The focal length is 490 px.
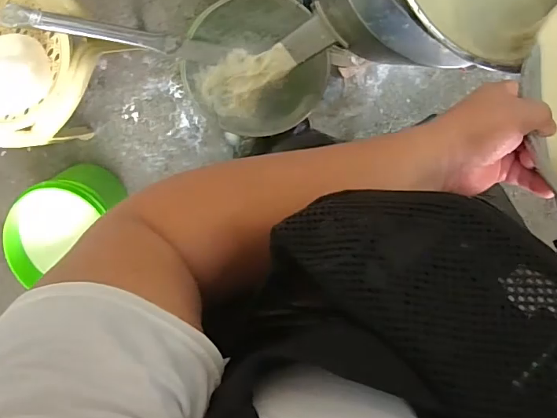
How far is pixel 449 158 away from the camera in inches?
13.97

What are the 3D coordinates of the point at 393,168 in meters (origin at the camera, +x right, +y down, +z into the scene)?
(0.085, -0.030, 0.353)

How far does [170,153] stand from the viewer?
129.8 cm

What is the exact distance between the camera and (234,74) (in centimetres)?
97.5

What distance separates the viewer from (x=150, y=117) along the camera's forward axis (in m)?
1.290

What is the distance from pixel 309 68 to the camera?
0.961 meters

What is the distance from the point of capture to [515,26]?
0.527 m

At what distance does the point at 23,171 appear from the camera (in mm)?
1284

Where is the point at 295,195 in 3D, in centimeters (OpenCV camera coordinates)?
(1.2, -0.9, 32.7)

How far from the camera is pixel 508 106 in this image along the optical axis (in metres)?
0.346

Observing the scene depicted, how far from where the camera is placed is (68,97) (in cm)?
83.2

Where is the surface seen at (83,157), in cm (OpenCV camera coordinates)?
(-56.6, -14.7, 132.0)
